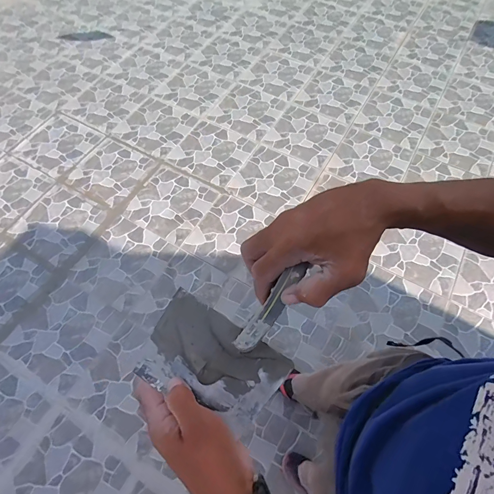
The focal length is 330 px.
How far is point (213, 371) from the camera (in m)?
0.319
